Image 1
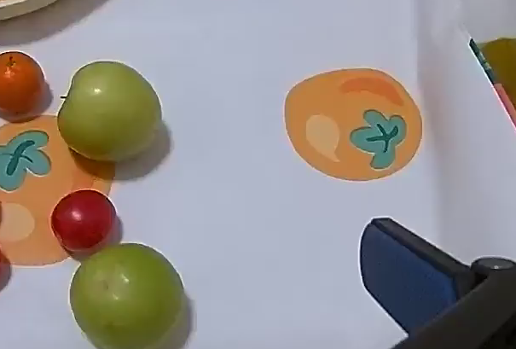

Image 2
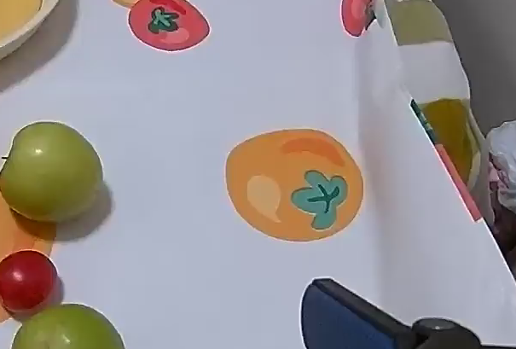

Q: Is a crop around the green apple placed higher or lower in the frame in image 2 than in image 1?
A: lower
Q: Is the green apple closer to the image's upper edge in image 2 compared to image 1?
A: no
